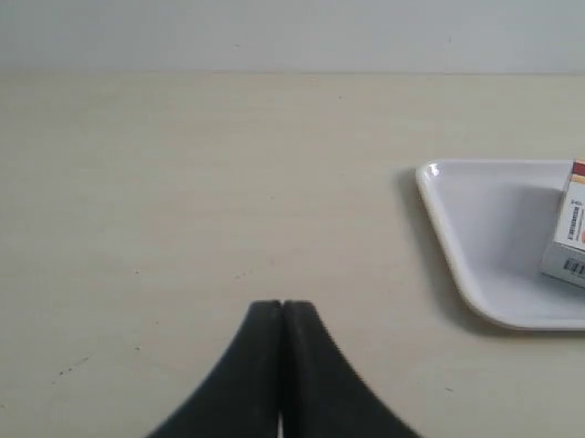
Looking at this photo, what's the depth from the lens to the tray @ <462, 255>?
approximately 40.0cm
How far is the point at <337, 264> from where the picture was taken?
approximately 39.1cm
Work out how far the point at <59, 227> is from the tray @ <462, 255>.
approximately 29.9cm
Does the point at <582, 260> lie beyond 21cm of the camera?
yes
